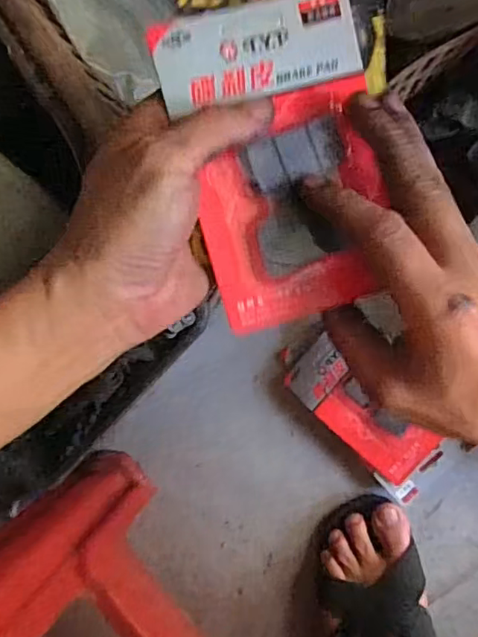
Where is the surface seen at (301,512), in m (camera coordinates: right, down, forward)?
(0.066, 0.205, 0.612)

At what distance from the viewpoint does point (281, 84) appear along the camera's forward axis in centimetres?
28.2

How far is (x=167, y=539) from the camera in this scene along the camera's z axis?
64.1cm

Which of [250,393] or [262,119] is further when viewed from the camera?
[250,393]

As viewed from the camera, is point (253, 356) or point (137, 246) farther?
point (253, 356)

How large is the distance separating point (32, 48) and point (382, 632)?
0.563 m

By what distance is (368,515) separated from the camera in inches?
22.74

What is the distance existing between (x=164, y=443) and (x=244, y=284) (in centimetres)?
39.4

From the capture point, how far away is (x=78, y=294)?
0.245 m

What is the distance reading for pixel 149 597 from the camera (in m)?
0.499

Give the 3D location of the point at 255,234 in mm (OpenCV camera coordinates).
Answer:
(9, -43, 291)

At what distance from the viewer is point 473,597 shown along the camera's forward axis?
1.914 ft

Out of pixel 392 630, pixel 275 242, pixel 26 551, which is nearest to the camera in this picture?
pixel 275 242

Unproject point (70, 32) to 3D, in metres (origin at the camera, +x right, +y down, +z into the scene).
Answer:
(-0.104, -0.177, 0.353)

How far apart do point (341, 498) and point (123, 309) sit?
1.366ft

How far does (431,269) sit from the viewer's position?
0.252 metres

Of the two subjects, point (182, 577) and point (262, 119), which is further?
point (182, 577)

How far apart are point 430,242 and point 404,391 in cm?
7.3

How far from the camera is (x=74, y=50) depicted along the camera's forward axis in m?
0.354

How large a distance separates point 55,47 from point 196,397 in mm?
396

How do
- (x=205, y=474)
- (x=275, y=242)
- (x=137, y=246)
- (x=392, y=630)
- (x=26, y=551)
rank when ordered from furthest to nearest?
(x=205, y=474) → (x=392, y=630) → (x=26, y=551) → (x=275, y=242) → (x=137, y=246)

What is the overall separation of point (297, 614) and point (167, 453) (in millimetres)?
213

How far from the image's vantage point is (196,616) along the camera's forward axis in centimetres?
63.3
